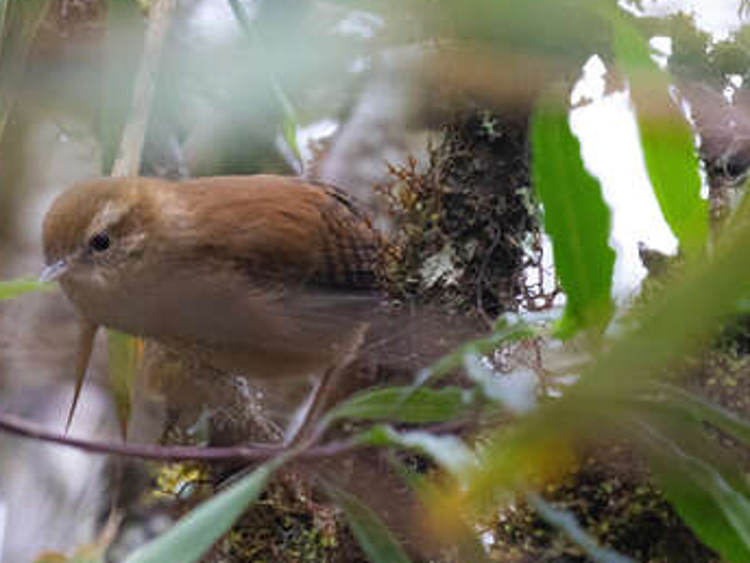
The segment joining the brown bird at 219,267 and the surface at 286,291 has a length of 1.9 cm.
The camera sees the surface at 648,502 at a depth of 31.5 cm.
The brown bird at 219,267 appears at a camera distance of 40.4 cm.
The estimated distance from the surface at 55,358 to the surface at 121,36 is 9.2 cm.
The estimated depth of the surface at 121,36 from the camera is 41.4 cm.
